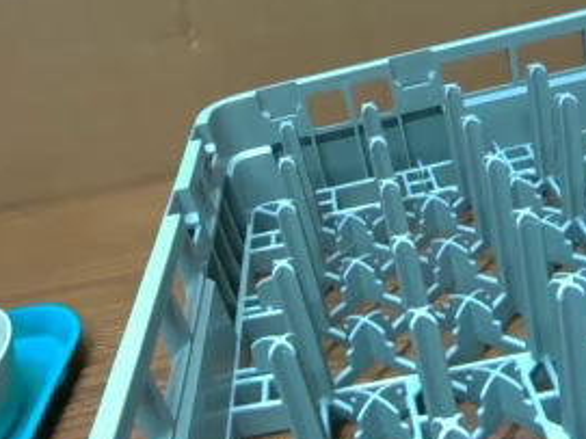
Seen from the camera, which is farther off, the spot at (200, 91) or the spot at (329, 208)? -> spot at (200, 91)
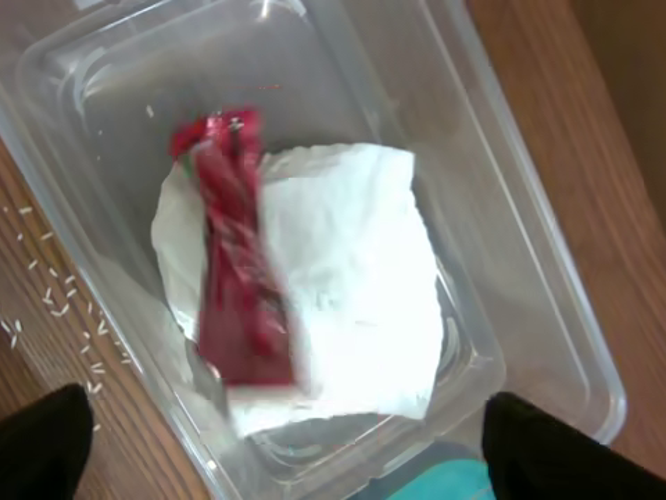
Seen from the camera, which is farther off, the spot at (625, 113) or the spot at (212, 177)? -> spot at (625, 113)
